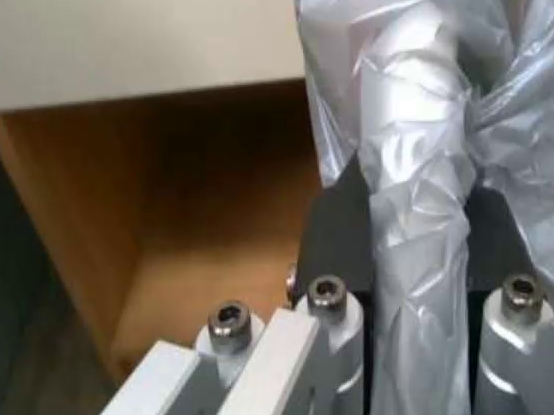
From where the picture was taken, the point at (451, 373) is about 9.2 cm away.
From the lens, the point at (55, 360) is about 58.5 cm away.
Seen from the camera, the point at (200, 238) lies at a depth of 56.1 cm.
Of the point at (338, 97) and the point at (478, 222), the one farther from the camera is the point at (338, 97).
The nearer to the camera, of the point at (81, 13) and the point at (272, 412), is the point at (272, 412).
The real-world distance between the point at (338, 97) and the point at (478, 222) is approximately 4.4 cm.
